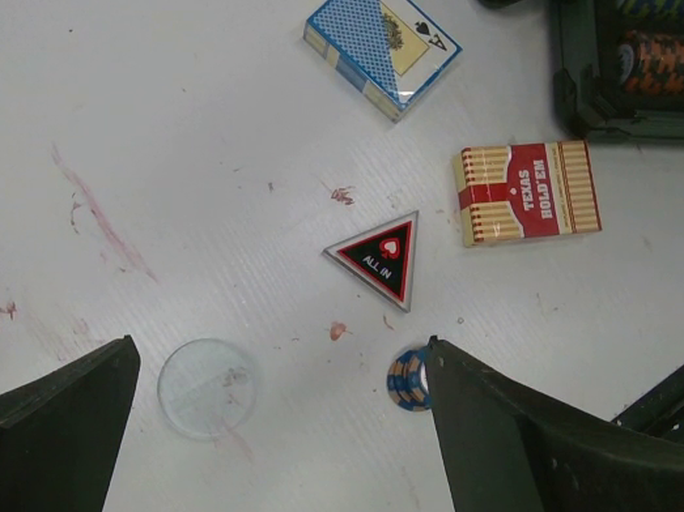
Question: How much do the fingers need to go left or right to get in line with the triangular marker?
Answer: 5.8 centimetres right.

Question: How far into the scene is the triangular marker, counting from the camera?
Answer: 34.4 centimetres.

